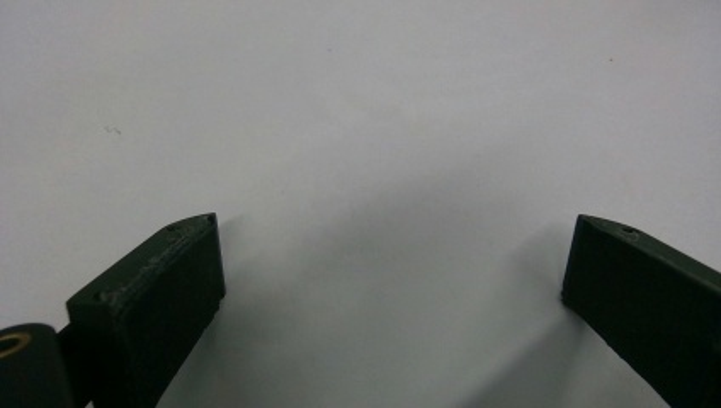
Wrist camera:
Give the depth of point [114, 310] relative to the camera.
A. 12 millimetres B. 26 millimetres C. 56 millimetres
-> C
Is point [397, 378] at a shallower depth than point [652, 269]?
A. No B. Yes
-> A
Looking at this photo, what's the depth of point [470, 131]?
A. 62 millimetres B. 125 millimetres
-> B
